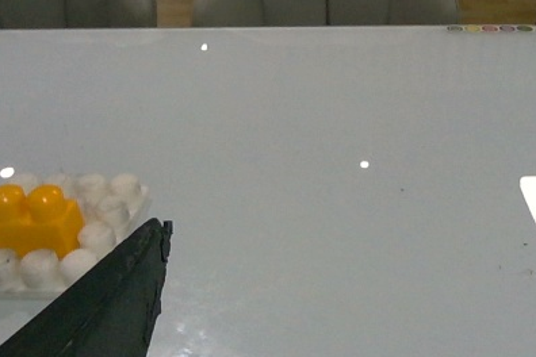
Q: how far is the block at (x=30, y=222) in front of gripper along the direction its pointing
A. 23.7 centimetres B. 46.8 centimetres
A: A
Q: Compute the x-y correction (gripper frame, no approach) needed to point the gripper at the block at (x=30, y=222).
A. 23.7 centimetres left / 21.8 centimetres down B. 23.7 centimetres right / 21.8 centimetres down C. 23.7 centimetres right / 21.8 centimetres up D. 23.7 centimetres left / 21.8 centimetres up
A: A
